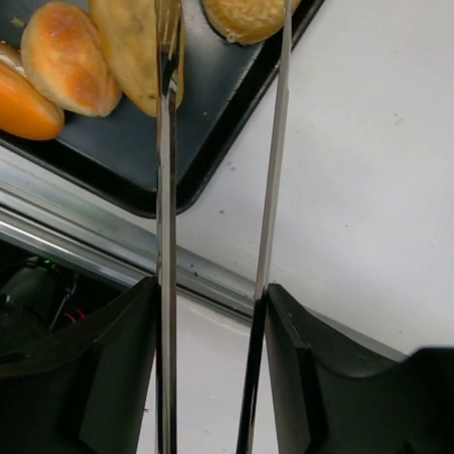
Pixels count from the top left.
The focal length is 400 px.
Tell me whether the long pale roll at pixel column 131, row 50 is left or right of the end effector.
I'm going with left.
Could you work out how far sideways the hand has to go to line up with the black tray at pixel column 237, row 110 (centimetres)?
1.2 cm right to line up with the black tray at pixel column 237, row 110.
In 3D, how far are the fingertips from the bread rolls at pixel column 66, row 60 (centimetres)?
The fingertips are 16.6 cm from the bread rolls at pixel column 66, row 60.
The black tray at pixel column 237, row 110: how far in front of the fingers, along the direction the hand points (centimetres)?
17.7 cm forward.
